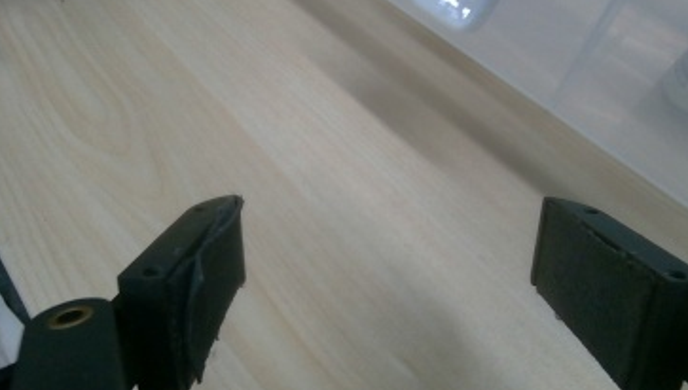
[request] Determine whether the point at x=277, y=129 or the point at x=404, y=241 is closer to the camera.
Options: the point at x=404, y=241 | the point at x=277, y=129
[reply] the point at x=404, y=241
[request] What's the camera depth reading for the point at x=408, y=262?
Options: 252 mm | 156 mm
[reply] 156 mm
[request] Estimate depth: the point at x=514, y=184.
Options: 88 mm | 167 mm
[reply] 167 mm
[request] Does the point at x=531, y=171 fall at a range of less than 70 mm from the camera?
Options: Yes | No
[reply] No
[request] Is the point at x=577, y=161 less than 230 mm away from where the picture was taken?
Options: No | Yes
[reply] Yes
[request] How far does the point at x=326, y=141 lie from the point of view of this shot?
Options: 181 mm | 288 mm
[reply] 181 mm
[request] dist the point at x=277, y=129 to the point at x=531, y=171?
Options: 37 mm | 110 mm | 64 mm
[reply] 110 mm
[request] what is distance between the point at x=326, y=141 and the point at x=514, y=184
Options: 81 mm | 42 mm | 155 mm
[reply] 81 mm
